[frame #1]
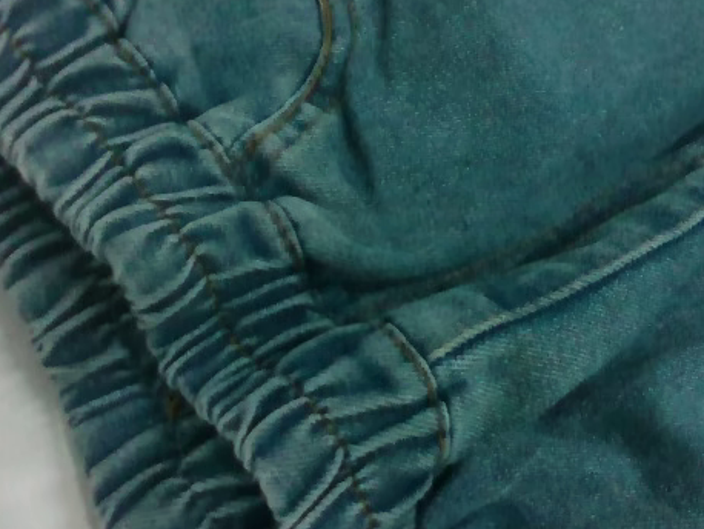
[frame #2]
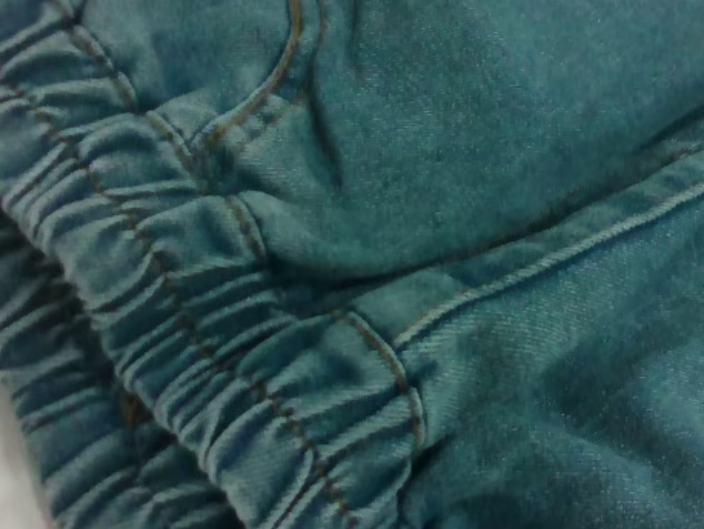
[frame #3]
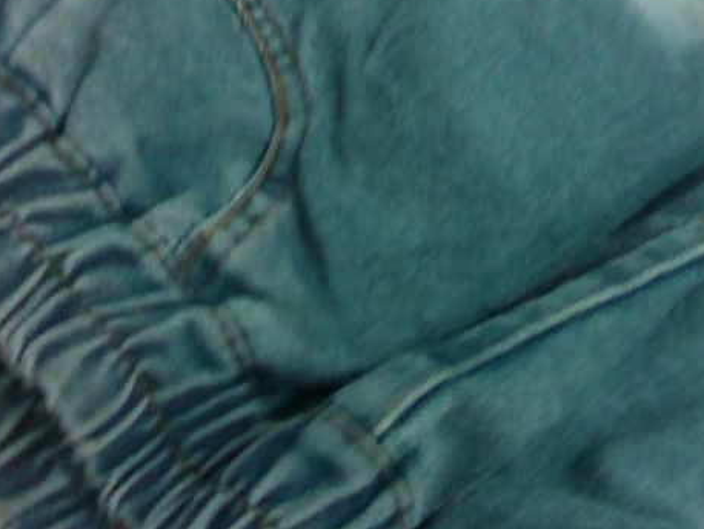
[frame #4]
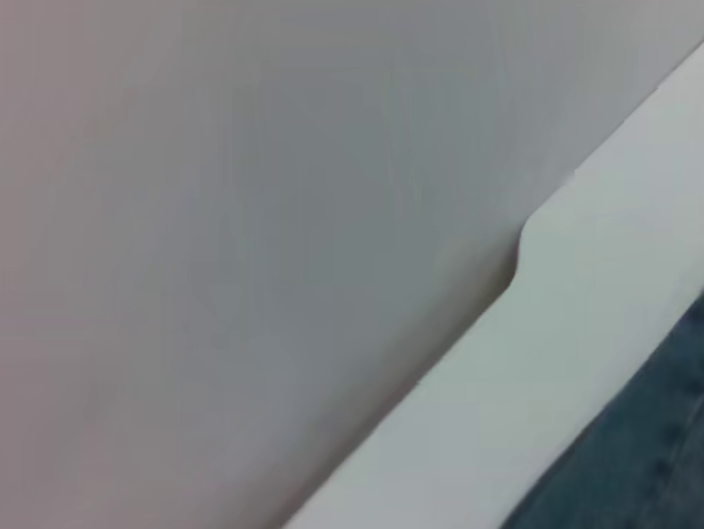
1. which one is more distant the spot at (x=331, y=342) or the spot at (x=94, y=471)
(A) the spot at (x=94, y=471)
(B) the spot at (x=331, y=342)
B
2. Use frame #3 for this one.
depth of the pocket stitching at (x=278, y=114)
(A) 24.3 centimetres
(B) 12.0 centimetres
A
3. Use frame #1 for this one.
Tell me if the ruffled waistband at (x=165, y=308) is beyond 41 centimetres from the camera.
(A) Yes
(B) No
B
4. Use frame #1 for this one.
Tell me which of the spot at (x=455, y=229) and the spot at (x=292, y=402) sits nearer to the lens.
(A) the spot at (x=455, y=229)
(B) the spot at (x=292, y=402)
B
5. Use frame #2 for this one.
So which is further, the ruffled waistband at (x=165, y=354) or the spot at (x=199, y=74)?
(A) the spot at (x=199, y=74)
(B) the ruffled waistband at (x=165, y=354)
A
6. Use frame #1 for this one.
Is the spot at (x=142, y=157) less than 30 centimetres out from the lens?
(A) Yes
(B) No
A
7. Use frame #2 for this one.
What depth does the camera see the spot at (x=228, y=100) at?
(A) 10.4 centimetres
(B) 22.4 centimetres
B
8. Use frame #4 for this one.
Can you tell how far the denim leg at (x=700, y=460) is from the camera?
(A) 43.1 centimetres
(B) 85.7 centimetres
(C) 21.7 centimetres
A
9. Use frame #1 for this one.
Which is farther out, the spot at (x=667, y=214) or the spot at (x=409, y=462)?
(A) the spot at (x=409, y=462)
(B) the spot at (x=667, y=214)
B
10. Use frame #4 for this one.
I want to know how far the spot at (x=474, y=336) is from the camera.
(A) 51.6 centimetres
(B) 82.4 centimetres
A
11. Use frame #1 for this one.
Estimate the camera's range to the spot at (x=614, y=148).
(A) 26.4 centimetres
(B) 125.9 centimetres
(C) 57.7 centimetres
A
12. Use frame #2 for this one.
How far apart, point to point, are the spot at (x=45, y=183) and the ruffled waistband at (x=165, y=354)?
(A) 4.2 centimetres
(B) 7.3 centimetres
A
